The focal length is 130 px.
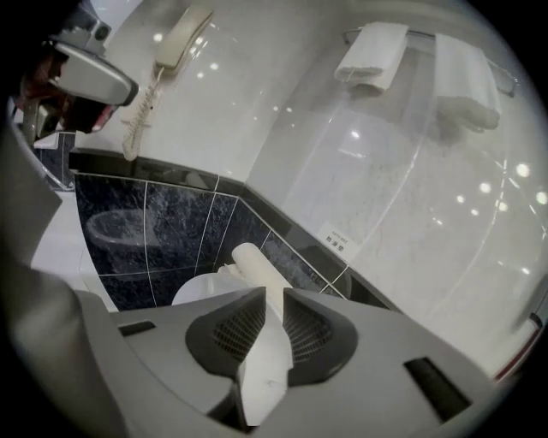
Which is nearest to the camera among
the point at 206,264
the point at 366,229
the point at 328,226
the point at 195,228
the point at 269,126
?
the point at 366,229

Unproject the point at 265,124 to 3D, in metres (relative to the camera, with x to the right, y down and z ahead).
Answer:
(-0.035, -0.354, 0.405)

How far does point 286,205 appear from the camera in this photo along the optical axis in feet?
1.236

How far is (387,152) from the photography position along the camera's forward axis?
0.676ft

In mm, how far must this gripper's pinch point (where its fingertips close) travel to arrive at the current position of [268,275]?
252

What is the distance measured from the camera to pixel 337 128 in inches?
10.78

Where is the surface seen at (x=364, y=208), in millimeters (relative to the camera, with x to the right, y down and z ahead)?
(193, -28, 245)

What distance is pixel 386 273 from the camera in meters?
0.209

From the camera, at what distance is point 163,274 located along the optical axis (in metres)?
0.473

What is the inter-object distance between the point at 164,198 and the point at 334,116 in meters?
0.557

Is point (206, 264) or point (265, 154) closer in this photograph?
point (265, 154)

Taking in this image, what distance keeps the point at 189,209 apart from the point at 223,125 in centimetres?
30.5

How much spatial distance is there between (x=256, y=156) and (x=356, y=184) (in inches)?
14.67

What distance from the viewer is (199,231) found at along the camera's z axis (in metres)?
0.495

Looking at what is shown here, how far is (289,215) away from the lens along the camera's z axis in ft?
1.208

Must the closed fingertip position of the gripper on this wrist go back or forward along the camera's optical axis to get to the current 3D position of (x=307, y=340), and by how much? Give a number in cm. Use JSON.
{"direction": "back", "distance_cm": 3.9}

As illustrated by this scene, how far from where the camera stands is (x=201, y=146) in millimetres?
328

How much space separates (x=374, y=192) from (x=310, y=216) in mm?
161

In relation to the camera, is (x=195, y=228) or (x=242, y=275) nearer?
(x=242, y=275)

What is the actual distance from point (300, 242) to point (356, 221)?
0.153 m

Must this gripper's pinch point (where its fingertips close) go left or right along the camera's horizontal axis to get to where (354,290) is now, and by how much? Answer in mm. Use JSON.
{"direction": "right", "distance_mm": 188}

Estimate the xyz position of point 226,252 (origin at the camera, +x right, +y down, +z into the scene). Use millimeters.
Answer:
(-235, 153, 598)

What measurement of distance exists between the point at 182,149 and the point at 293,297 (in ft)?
1.432

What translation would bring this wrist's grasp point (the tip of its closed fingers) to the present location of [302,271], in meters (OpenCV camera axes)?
(0.083, 0.084, 0.229)

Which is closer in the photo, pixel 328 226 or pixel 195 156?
pixel 328 226

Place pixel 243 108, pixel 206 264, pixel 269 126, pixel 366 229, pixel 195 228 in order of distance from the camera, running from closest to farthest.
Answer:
pixel 366 229
pixel 243 108
pixel 269 126
pixel 195 228
pixel 206 264

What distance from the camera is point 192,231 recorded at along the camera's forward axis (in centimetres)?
47.4
